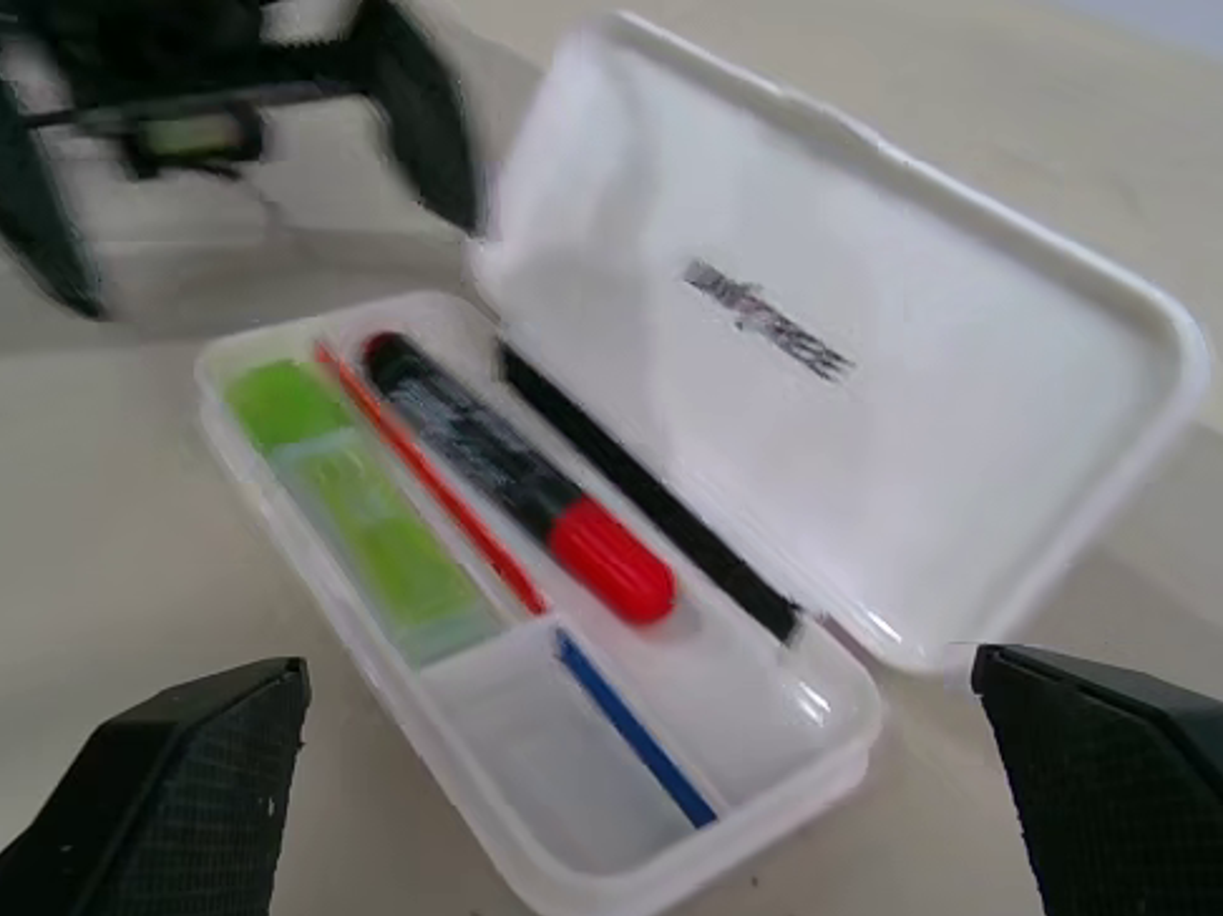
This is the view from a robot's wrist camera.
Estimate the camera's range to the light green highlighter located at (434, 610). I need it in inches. Roughly 8.8 in.
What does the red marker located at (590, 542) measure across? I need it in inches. About 0.7 in, judging by the image.
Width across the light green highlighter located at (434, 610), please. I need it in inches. About 0.8 in.
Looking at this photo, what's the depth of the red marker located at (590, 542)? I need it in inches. 9.4 in.
